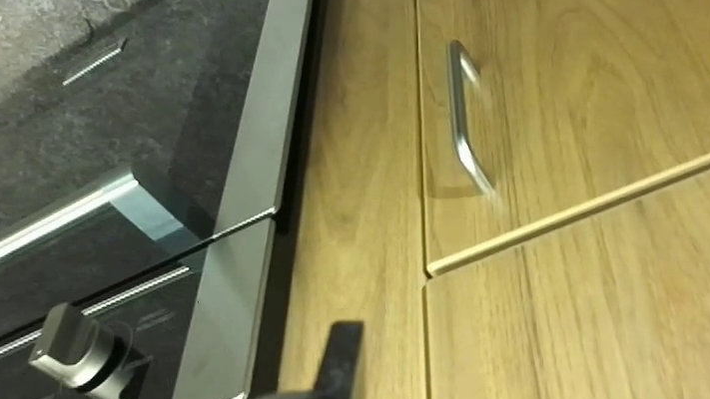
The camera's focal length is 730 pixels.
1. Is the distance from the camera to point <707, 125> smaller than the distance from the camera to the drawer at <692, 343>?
no
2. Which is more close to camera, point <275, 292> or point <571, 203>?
point <571, 203>
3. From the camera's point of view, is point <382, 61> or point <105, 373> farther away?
point <382, 61>
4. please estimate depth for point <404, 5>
roughly 57.3 cm
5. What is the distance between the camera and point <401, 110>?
roughly 47.2 cm
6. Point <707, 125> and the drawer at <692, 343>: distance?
roughly 11.3 cm
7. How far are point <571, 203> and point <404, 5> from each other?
roughly 29.3 cm
